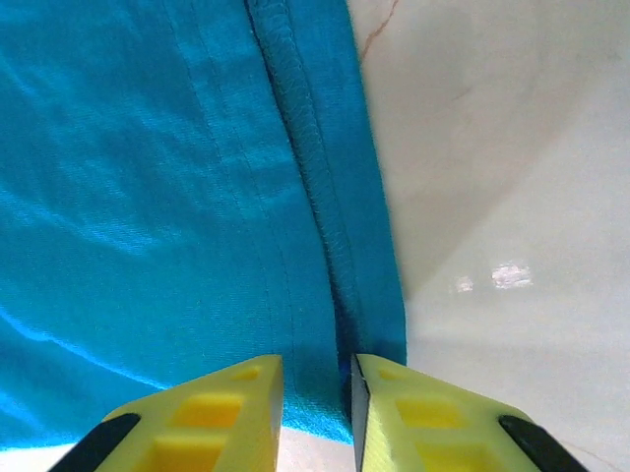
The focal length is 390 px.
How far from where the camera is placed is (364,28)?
0.085 meters

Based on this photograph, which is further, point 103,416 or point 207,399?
point 103,416

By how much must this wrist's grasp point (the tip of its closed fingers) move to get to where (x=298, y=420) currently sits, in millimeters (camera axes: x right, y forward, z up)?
(-5, 15, -19)

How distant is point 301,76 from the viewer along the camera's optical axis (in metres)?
0.088

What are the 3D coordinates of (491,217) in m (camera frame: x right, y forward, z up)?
(0.044, 0.095, 0.005)

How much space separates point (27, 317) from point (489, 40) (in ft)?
0.503

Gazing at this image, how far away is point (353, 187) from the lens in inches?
3.74

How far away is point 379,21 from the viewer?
84 mm

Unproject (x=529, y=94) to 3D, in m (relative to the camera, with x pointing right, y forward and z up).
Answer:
(0.047, 0.084, 0.031)

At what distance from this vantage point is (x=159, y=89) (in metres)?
0.095

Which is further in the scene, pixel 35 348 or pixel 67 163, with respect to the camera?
pixel 35 348

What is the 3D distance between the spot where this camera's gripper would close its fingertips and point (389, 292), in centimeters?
2.8

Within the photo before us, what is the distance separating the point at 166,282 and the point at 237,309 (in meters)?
0.023

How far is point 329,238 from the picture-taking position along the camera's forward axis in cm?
9.9

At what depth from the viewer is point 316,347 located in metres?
0.107

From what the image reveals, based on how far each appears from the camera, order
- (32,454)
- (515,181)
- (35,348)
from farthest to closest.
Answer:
(32,454)
(35,348)
(515,181)

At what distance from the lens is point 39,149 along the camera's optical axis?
0.349 ft

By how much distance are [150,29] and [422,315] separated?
0.101 metres

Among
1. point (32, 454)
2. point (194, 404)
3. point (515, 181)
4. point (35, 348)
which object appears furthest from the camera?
point (32, 454)

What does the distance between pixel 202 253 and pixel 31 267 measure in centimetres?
5.8

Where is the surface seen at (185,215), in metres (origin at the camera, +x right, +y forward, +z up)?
(-0.035, 0.106, 0.006)

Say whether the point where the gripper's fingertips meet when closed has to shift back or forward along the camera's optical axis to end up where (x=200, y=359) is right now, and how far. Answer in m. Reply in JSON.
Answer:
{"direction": "forward", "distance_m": 0.025}

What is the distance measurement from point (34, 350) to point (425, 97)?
0.149 meters

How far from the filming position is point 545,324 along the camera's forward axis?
10.4 centimetres

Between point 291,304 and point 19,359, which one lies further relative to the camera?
point 19,359

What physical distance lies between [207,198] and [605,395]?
4.91 inches

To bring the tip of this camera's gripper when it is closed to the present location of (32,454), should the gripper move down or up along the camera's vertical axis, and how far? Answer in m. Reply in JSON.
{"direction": "down", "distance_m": 0.065}
